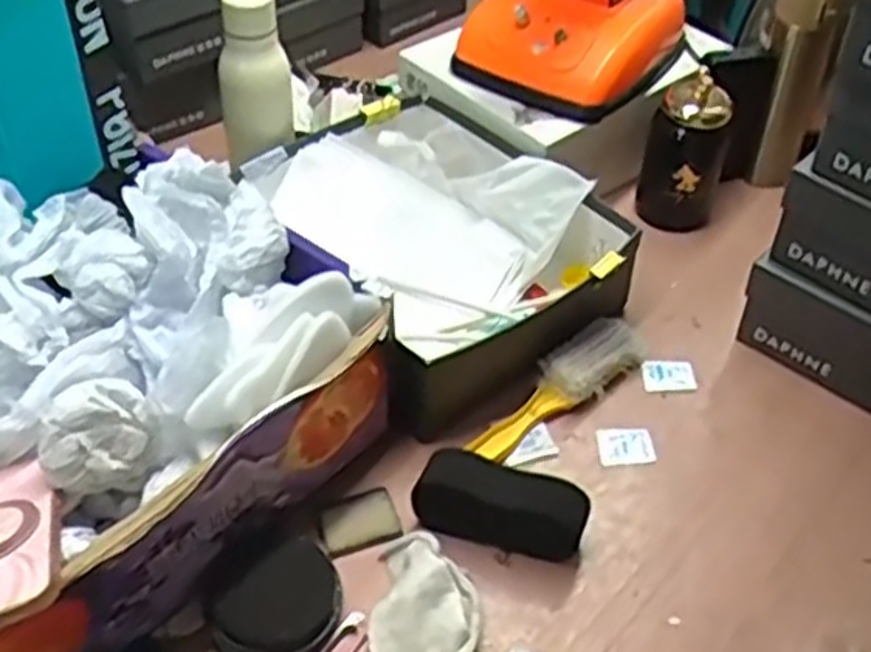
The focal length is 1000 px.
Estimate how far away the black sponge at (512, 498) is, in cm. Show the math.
Edge pixels: (417, 480), (584, 531)
True size ≈ 13.1 cm
Apparent size = √((584 - 417)² + (531 - 480)²) = 175 px
Distance from the camera = focal length × true size / apparent size = 1000 × 13.1 / 175 = 74.9 cm
